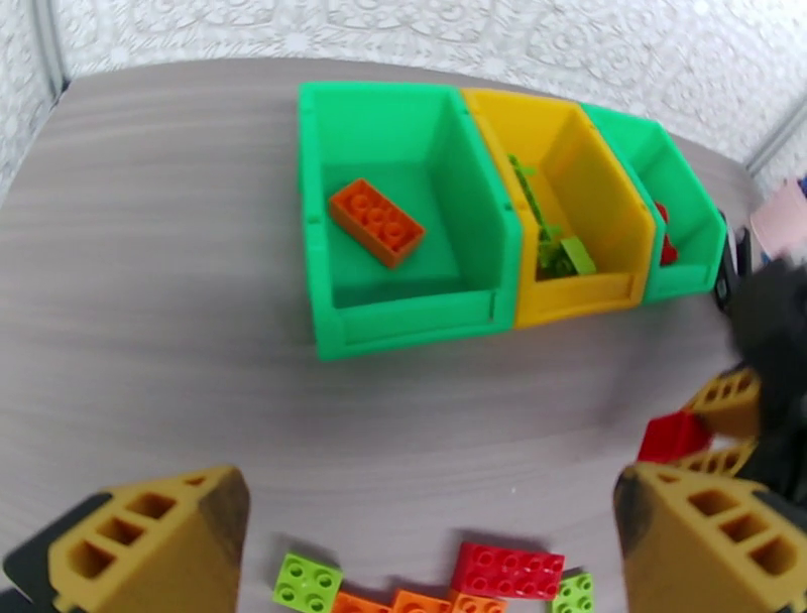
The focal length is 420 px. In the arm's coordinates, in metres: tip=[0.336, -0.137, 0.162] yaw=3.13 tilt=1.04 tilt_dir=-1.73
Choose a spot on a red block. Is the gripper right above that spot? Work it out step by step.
Red block: pixel (488, 571)
Going straight down, the gripper lands at: (358, 509)
Gap right in the picture ≈ 0.072 m
Gap up in the picture ≈ -0.039 m
Picture right, in the arm's axes = (cos(yaw), sin(yaw)) = (cos(3.13), sin(3.13)) = (-1.000, 0.012)
Picture up, in the arm's axes = (-sin(yaw), cos(yaw)) = (-0.012, -1.000)
Move = gap right × picture right + gap up × picture up = 0.072 × (-1.000, 0.012) + (-0.039) × (-0.012, -1.000) = (-0.072, 0.040) m
New position = tip + move = (0.336, -0.137) + (-0.072, 0.040) = (0.264, -0.097) m
Distance to move = √((-0.072)² + 0.040²) = 0.082 m
Lined up (within 0.02 m)? 0.082 ≥ 0.02, so no
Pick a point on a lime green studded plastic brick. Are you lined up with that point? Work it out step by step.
Lime green studded plastic brick: pixel (307, 586)
Going straight down, the gripper lands at: (358, 509)
Gap right in the picture ≈ -0.029 m
Gap up in the picture ≈ -0.048 m
Picture right, in the arm's axes = (cos(yaw), sin(yaw)) = (cos(3.13), sin(3.13)) = (-1.000, 0.012)
Picture up, in the arm's axes = (-sin(yaw), cos(yaw)) = (-0.012, -1.000)
Move = gap right × picture right + gap up × picture up = -0.029 × (-1.000, 0.012) + (-0.048) × (-0.012, -1.000) = (0.030, 0.048) m
New position = tip + move = (0.336, -0.137) + (0.030, 0.048) = (0.366, -0.089) m
Distance to move = √(0.030² + 0.048²) = 0.057 m
Lined up (within 0.02 m)? 0.057 ≥ 0.02, so no
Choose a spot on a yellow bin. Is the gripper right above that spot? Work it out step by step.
Yellow bin: pixel (586, 197)
Going straight down, the gripper lands at: (358, 509)
Gap right in the picture ≈ 0.170 m
Gap up in the picture ≈ 0.238 m
Picture right, in the arm's axes = (cos(yaw), sin(yaw)) = (cos(3.13), sin(3.13)) = (-1.000, 0.012)
Picture up, in the arm's axes = (-sin(yaw), cos(yaw)) = (-0.012, -1.000)
Move = gap right × picture right + gap up × picture up = 0.170 × (-1.000, 0.012) + 0.238 × (-0.012, -1.000) = (-0.173, -0.236) m
New position = tip + move = (0.336, -0.137) + (-0.173, -0.236) = (0.163, -0.373) m
Distance to move = √((-0.173)² + (-0.236)²) = 0.293 m
Lined up (within 0.02 m)? 0.293 ≥ 0.02, so no
